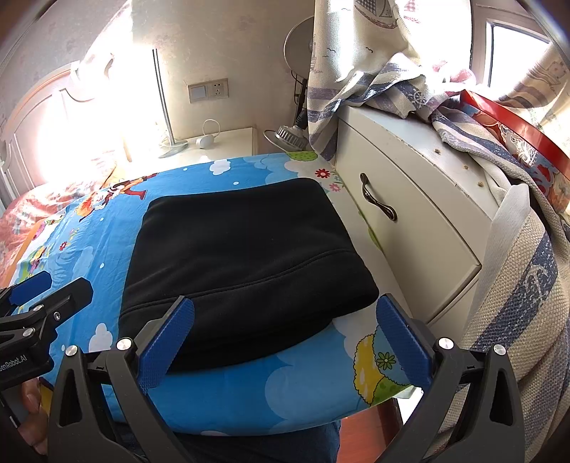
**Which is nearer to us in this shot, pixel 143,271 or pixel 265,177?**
pixel 143,271

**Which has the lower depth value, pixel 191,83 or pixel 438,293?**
pixel 438,293

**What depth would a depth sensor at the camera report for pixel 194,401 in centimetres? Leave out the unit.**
18.0

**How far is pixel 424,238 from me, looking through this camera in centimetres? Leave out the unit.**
22.7

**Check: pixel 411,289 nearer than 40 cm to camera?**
yes

